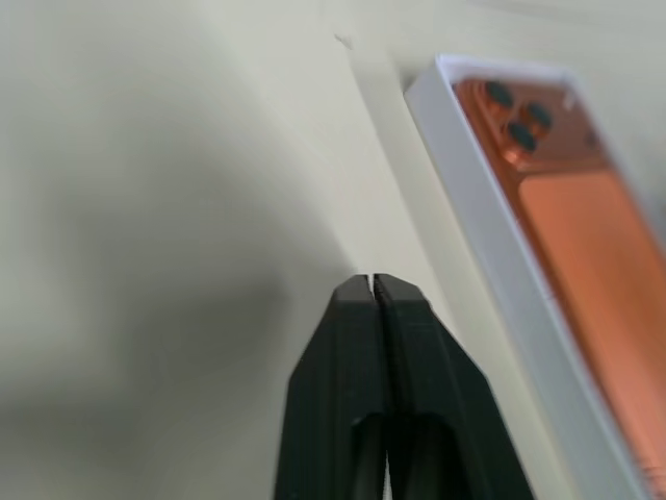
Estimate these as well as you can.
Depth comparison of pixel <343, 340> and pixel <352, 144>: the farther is pixel <352, 144>.
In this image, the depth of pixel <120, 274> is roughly 9 centimetres.
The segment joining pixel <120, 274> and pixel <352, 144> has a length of 8 centimetres.
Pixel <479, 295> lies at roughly 14 centimetres from the camera.
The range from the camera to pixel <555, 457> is 13 centimetres.
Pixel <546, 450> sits 13 centimetres from the camera.
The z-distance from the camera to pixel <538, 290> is 13 centimetres.
